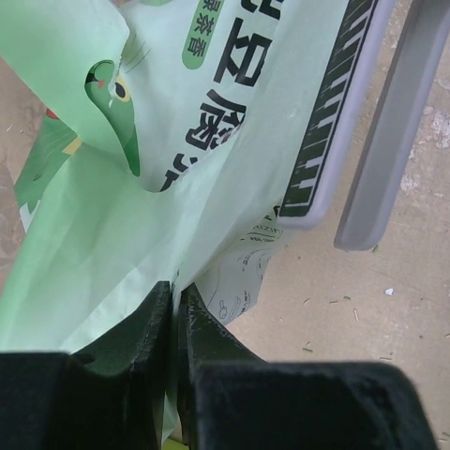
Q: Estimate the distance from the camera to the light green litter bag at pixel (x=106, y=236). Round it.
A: about 17 cm
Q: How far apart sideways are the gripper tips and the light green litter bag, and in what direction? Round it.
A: 4 cm to the left
